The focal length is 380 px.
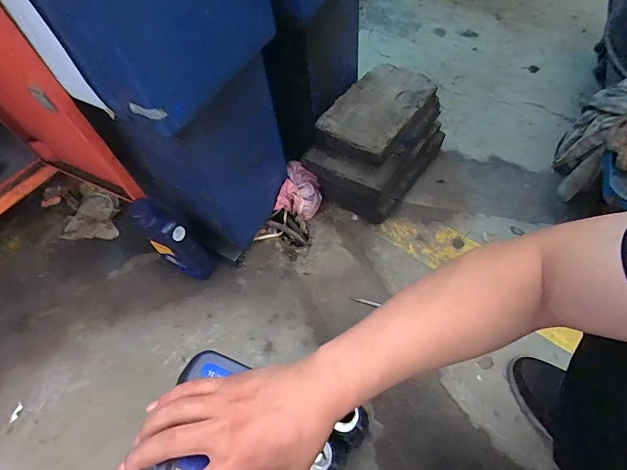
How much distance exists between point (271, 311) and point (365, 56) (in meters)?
0.858

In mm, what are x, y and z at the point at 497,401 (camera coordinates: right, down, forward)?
(345, 313, 720)

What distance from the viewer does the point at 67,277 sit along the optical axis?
98.8cm

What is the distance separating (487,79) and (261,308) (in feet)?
3.075

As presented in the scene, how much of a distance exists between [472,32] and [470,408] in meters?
1.088

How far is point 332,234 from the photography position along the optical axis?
0.952 metres

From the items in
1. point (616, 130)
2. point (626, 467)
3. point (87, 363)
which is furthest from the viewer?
point (87, 363)

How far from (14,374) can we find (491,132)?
1326mm

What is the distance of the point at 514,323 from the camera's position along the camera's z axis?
0.365m

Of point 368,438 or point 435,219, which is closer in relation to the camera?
point 368,438

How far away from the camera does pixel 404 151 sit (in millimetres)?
855

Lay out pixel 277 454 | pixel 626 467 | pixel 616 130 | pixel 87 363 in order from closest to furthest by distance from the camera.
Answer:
1. pixel 277 454
2. pixel 626 467
3. pixel 616 130
4. pixel 87 363

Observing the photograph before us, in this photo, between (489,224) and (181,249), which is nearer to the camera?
(181,249)

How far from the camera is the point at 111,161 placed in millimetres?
729

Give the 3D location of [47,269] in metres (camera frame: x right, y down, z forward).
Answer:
(-0.694, 0.091, 1.002)

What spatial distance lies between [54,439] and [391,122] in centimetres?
96.5

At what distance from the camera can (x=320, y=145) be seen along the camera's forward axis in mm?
850

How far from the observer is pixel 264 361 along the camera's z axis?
0.822 m

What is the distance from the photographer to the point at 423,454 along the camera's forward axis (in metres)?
0.698

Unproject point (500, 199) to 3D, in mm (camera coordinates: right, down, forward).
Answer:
(455, -87, 933)

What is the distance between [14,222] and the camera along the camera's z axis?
1.049m

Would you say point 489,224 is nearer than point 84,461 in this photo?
No

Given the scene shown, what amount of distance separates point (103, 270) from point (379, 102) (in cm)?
80.0
